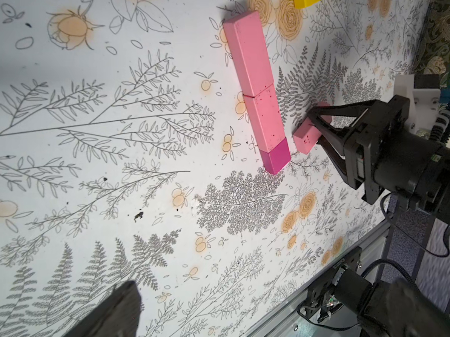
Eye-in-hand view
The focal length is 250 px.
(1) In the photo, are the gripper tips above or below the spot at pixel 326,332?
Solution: above
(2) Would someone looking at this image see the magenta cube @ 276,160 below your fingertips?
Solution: no
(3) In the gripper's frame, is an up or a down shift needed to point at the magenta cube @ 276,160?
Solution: down
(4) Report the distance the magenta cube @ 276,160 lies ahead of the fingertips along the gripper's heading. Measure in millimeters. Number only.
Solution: 174
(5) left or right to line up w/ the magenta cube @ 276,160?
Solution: right
